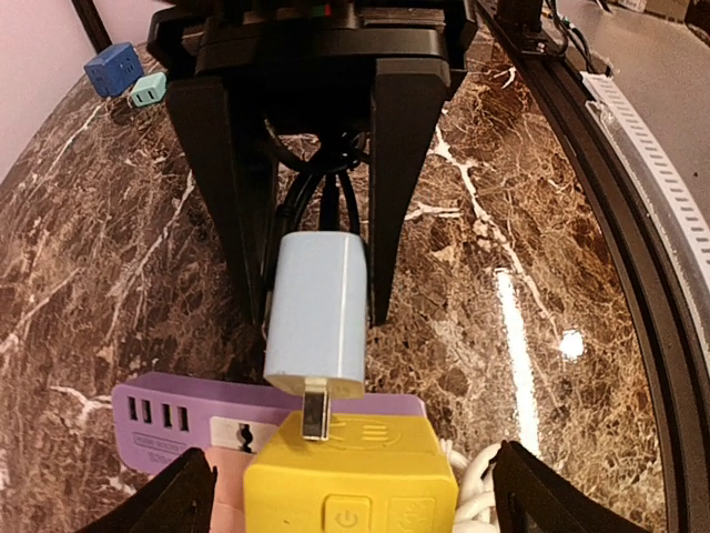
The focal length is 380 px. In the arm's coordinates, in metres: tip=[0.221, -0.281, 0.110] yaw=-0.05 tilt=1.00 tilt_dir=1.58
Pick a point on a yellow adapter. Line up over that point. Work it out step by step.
Yellow adapter: pixel (381, 476)
Where the gripper would land: (355, 470)
Error right in the picture ≈ 0.007 m
Error up in the picture ≈ -0.002 m
Picture right, in the arm's axes = (cos(yaw), sin(yaw)) = (cos(-0.05), sin(-0.05)) = (0.999, -0.050)
Picture up, in the arm's axes = (-sin(yaw), cos(yaw)) = (0.050, 0.999)
Move = error right × picture right + error up × picture up = 0.007 × (0.999, -0.050) + (-0.002) × (0.050, 0.999) = (0.007, -0.002) m
Goal = tip + move = (0.221, -0.281) + (0.007, -0.002) = (0.228, -0.283) m
Length of the move = √(0.007² + (-0.002)²) = 0.007 m
Lined up before moving (within 0.02 m)? 0.007 < 0.02, so yes
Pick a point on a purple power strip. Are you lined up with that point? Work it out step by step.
Purple power strip: pixel (166, 413)
Where the gripper would land: (355, 470)
Error right in the picture ≈ -0.095 m
Error up in the picture ≈ 0.025 m
Picture right, in the arm's axes = (cos(yaw), sin(yaw)) = (cos(-0.05), sin(-0.05)) = (0.999, -0.050)
Picture up, in the arm's axes = (-sin(yaw), cos(yaw)) = (0.050, 0.999)
Move = error right × picture right + error up × picture up = -0.095 × (0.999, -0.050) + 0.025 × (0.050, 0.999) = (-0.094, 0.030) m
Goal = tip + move = (0.221, -0.281) + (-0.094, 0.030) = (0.127, -0.251) m
Length of the move = √((-0.094)² + 0.030²) = 0.099 m
Lined up (within 0.02 m)? 0.099 ≥ 0.02, so no
